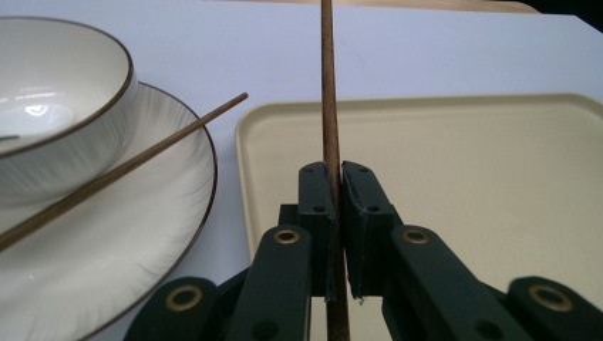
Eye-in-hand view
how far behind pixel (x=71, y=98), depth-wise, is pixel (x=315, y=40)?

Around 0.152 meters.

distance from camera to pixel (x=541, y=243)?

Around 0.207 meters.

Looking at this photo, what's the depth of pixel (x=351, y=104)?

Around 0.264 meters.

